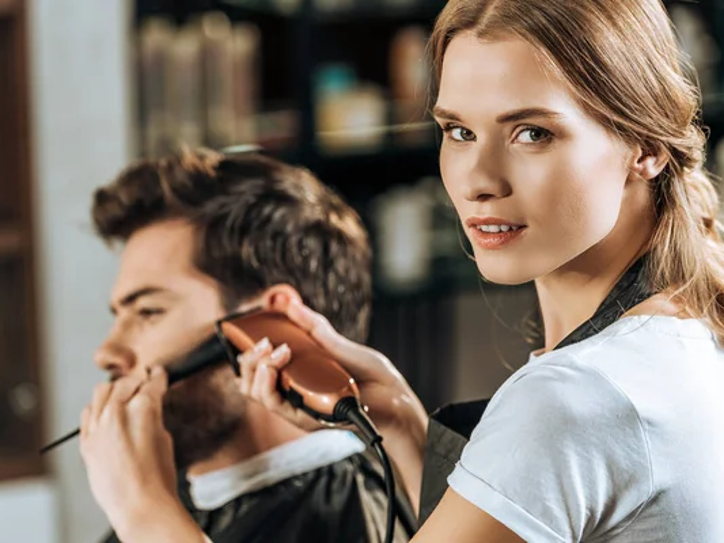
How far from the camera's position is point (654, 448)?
71 cm

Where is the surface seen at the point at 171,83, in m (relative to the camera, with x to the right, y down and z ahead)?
(-0.42, -0.42, 2.60)

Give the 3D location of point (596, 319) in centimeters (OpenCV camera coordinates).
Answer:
(16, 3, 78)

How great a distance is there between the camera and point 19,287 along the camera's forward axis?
283 cm

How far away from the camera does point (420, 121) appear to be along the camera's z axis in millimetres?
1023

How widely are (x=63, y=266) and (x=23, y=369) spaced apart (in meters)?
0.52

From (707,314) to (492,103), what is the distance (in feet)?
0.69

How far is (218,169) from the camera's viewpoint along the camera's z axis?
111 centimetres

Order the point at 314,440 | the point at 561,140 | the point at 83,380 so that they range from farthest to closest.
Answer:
the point at 83,380
the point at 314,440
the point at 561,140

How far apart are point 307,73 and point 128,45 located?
0.57m

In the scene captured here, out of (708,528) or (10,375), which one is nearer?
(708,528)

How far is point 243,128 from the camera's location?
9.42 feet

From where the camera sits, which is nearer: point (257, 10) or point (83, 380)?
point (83, 380)

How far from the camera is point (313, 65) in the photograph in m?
3.01

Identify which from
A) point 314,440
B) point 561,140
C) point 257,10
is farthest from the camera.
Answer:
point 257,10

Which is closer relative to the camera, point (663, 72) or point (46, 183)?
point (663, 72)

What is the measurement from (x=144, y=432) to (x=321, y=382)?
0.54ft

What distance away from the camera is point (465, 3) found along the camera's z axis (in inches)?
30.1

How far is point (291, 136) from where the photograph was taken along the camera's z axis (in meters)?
3.04

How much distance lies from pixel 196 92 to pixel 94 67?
229 mm

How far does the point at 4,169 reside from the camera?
2738 mm

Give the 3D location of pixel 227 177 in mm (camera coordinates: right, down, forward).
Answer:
(-126, -89, 1102)

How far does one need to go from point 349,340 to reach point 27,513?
1.88 m
